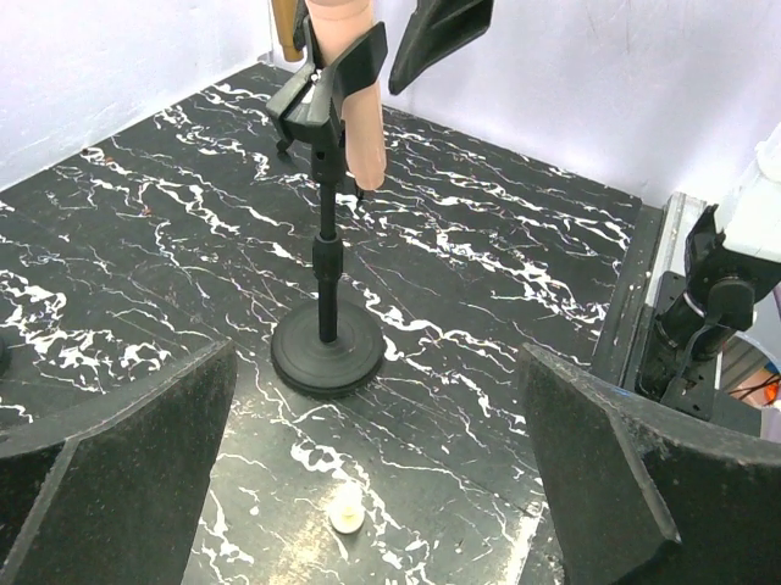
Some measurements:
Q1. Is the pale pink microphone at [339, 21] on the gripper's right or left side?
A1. left

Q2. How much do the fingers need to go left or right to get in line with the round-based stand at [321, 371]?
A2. 5.3 cm to the left

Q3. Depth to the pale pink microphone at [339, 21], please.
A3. roughly 25.6 cm

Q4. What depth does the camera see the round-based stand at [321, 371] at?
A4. roughly 43.5 cm

